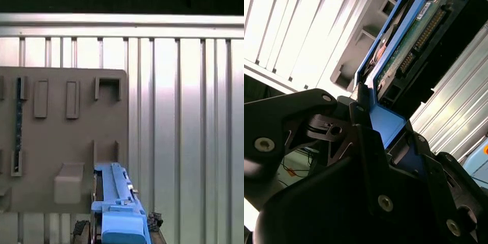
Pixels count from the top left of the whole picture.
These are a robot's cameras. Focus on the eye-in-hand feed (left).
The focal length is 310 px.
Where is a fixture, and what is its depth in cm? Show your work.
Pixel: (55, 125)
Edges: (55, 212), (58, 67)
Apparent size = sqrt((58 - 55)^2 + (212 - 67)^2) = 145 px
Real size: about 21.6 cm
Depth = focal length * real size / apparent size = 310 * 21.6 / 145 = 46.2 cm
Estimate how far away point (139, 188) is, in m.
0.470
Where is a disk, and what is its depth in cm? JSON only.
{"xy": [114, 203], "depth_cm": 15.4}
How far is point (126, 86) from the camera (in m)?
0.465
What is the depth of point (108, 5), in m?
1.292
